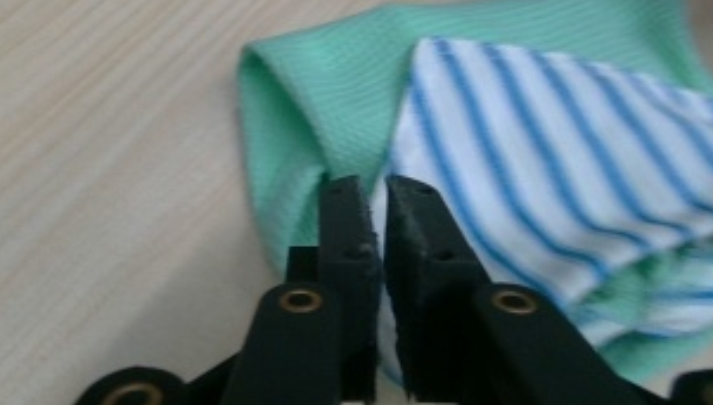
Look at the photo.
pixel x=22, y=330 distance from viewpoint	13.0 centimetres
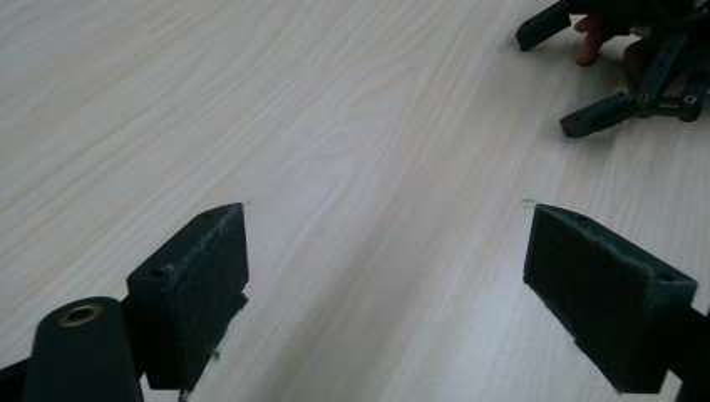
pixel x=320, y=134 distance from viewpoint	24.6 centimetres
